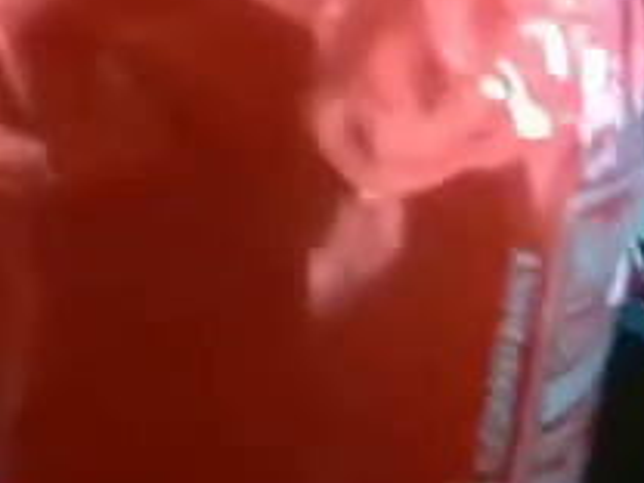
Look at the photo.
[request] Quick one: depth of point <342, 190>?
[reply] about 0.050 m
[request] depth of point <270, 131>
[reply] about 0.048 m
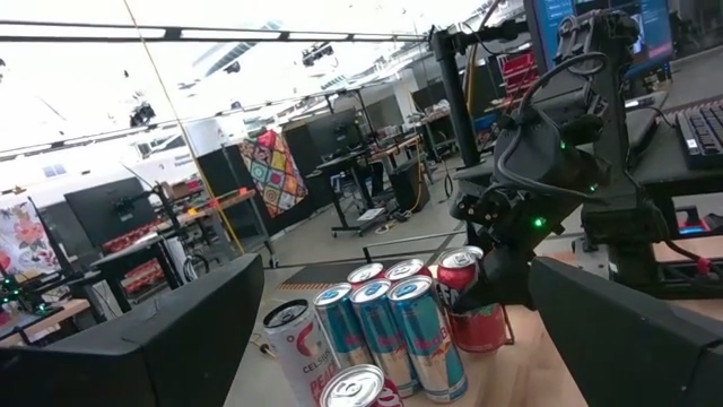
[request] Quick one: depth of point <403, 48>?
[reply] about 5.596 m
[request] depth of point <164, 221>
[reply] about 3.291 m
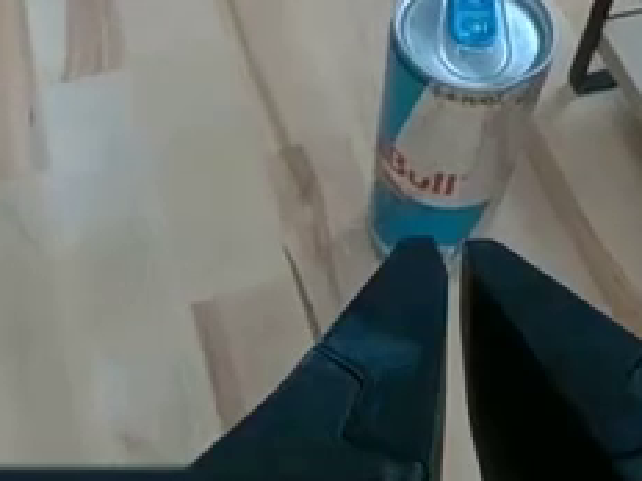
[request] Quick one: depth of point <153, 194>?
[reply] about 0.400 m
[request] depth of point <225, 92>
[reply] about 0.427 m
